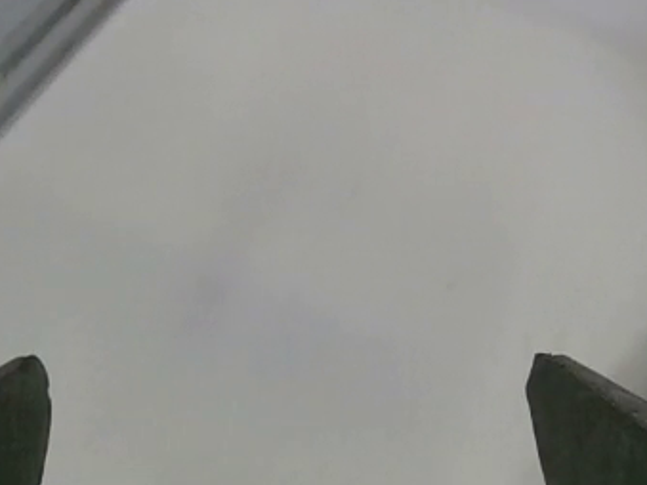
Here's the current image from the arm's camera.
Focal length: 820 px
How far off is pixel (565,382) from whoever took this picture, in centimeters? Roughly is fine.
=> About 13 cm.
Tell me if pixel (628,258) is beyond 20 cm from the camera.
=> yes
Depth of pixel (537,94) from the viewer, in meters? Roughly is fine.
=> Roughly 0.52 m from the viewpoint.
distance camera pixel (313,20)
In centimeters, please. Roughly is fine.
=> The depth is 52 cm.
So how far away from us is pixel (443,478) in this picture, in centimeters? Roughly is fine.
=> It's roughly 35 cm from the lens.
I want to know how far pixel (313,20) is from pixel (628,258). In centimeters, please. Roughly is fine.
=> It comes to 24 cm.
